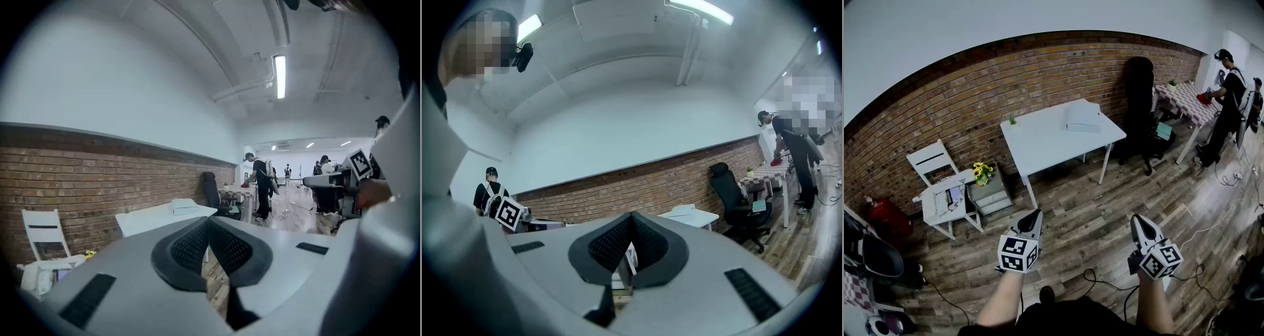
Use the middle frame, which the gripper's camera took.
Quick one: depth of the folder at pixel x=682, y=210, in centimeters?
82.1
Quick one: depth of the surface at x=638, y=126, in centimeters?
130.3
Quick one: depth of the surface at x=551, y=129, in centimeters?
137.9
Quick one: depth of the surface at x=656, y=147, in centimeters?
121.6
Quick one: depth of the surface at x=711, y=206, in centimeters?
110.9
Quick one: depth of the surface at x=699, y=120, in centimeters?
129.9
